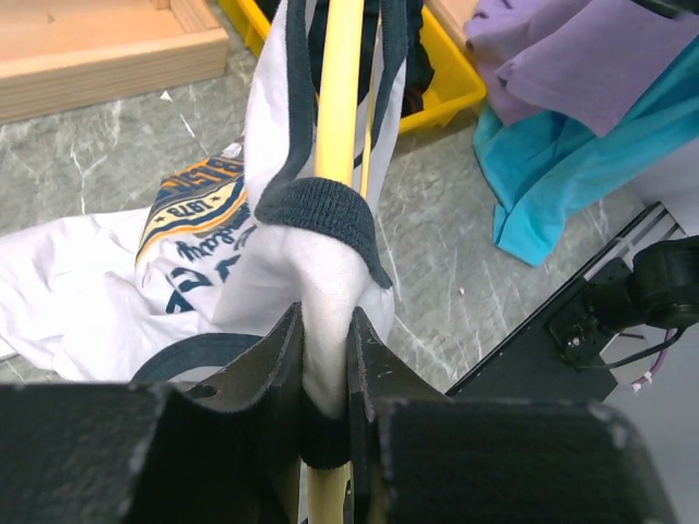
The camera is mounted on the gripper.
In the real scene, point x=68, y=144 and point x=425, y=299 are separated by 0.38 m, point to point.
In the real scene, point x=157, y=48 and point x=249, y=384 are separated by 0.42 m, point to point.
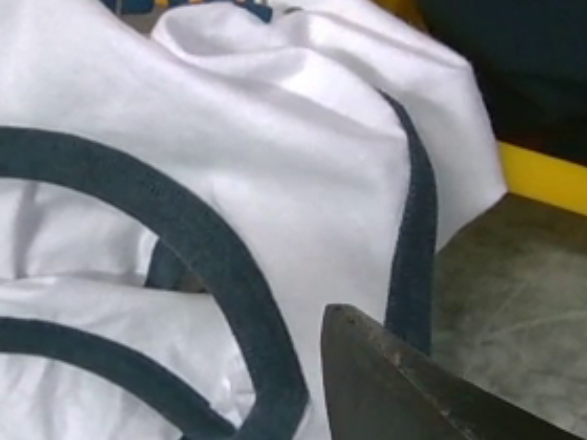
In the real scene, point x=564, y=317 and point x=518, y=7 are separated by 0.11 m, point to point.
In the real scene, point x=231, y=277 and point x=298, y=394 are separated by 0.04 m, point to point.
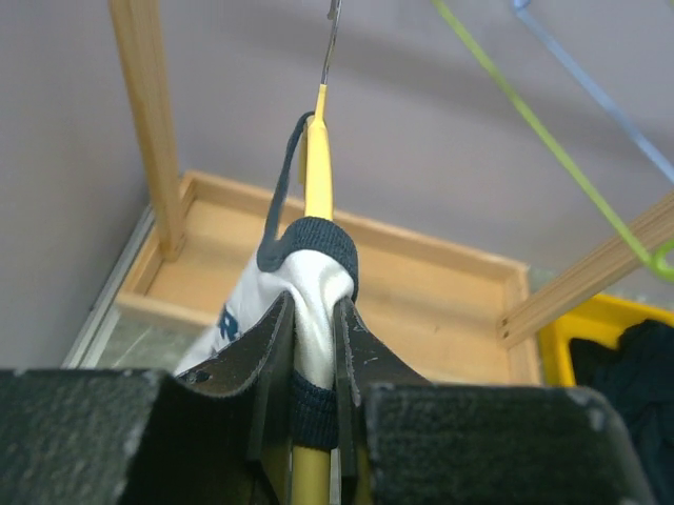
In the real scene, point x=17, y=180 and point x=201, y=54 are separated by 0.28 m, point to point.
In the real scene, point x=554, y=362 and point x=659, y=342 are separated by 0.19 m, point to point.
